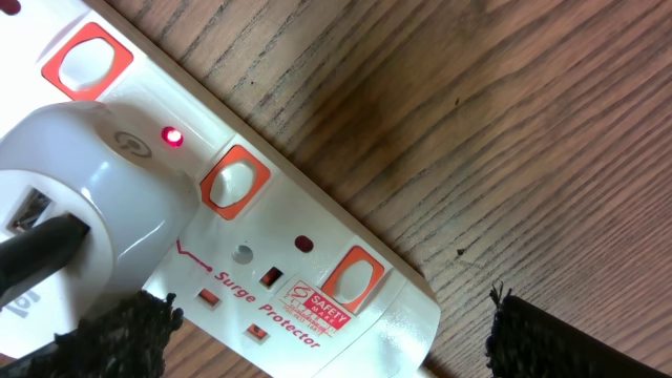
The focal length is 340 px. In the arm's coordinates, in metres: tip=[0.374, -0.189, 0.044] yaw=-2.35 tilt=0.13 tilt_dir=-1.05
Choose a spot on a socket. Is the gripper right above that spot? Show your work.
Socket: at (278, 214)
Where the gripper would land: (330, 264)
Gap right in the picture: about -0.018 m
Gap up in the picture: about 0.018 m
Picture right, in the arm's axes = (cos(yaw), sin(yaw)) = (cos(-2.35), sin(-2.35)) = (-0.703, -0.711)
Picture up, in the arm's axes = (-sin(yaw), cos(yaw)) = (0.711, -0.703)
Move = gap right * picture right + gap up * picture up = -0.018 * (-0.703, -0.711) + 0.018 * (0.711, -0.703) = (0.025, 0.000) m
New position = tip + move = (0.374, -0.189) + (0.025, 0.000) = (0.399, -0.189) m
Length of the move = sqrt(0.025^2 + 0.000^2) = 0.025 m
Lined up (within 0.02 m)? 0.025 >= 0.02, so no
